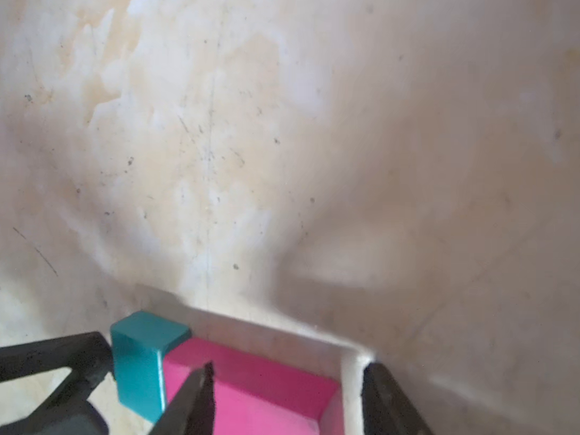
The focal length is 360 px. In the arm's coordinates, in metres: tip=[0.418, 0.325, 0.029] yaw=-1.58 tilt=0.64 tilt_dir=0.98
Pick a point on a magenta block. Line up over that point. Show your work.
Magenta block: pixel (267, 420)
Spot straight below the gripper: (297, 383)
Gap right in the image ~ -0.006 m
Gap up in the image ~ -0.010 m
Image right, in the arm's axes = (cos(yaw), sin(yaw)) = (cos(-1.58), sin(-1.58)) = (-0.009, -1.000)
Image up, in the arm's axes = (-sin(yaw), cos(yaw)) = (1.000, -0.009)
Move = gap right * image right + gap up * image up = -0.006 * (-0.009, -1.000) + (-0.010) * (1.000, -0.009) = (-0.010, 0.006) m
Target = tip + move = (0.418, 0.325) + (-0.010, 0.006) = (0.408, 0.331) m
Length of the move = sqrt((-0.010)**2 + 0.006**2) = 0.012 m
Already lined up (within 0.02 m)? 0.012 < 0.02, so yes
